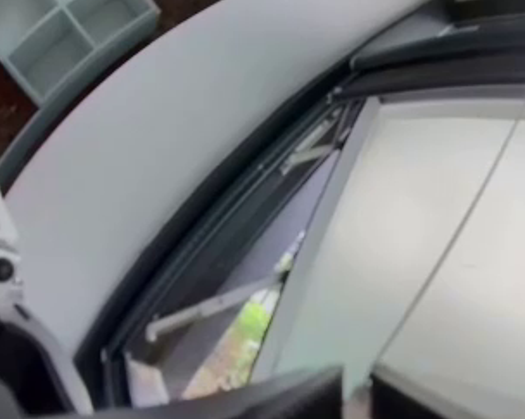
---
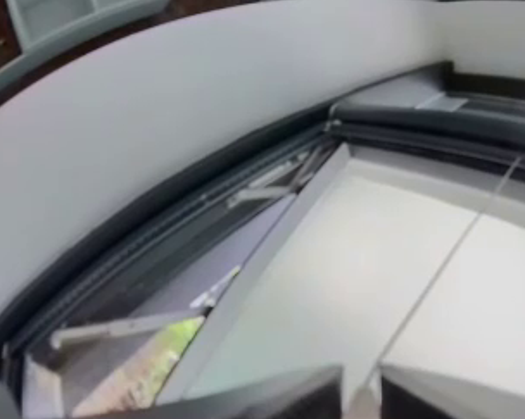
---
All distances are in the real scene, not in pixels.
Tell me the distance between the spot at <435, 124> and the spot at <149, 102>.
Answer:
The 3D distance between the spot at <435, 124> and the spot at <149, 102> comes to 48.5 centimeters.
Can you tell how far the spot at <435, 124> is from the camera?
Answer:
The spot at <435, 124> lies at roughly 36.5 centimeters from the camera.
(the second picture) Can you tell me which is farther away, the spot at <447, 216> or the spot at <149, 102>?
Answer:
Given the spot at <447, 216> and the spot at <149, 102>, the farther one from the lens is the spot at <149, 102>.
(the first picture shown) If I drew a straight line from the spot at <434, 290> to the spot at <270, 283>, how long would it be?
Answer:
In the real scene, the spot at <434, 290> and the spot at <270, 283> are separated by 34.0 centimeters, point to point.
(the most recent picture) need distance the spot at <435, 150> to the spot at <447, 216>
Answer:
The spot at <435, 150> and the spot at <447, 216> sit about 11.9 centimeters from each other.
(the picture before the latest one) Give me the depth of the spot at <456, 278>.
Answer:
Measured from the camera, the spot at <456, 278> is 30.2 centimeters away.
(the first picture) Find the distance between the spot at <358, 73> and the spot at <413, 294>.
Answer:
As the crow flies, the spot at <358, 73> to the spot at <413, 294> is 50.3 centimeters.
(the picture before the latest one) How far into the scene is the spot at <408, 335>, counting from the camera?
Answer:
From where the picture was taken, the spot at <408, 335> is about 33.1 centimeters away.
